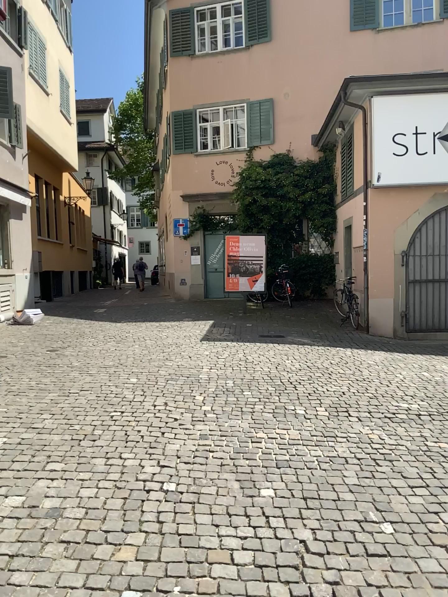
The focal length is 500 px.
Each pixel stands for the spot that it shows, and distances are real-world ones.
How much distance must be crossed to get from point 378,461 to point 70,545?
7.15 feet

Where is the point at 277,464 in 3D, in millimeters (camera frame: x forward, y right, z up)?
(3502, 371, -1179)

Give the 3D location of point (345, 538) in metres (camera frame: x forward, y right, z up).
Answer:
(2.60, 0.63, -1.27)

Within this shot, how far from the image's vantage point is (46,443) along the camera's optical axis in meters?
3.73

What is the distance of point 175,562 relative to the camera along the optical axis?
2.34 meters

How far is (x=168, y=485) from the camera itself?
3111 millimetres

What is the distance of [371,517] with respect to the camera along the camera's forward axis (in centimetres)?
281

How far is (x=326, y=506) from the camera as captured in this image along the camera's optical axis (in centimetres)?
293

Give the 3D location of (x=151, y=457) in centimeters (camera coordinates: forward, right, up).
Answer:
(352, -52, -114)

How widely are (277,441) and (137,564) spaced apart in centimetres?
185

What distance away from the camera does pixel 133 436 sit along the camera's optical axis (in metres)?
3.91

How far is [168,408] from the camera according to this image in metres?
4.64

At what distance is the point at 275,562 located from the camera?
7.81ft

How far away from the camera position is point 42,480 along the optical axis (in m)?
3.14
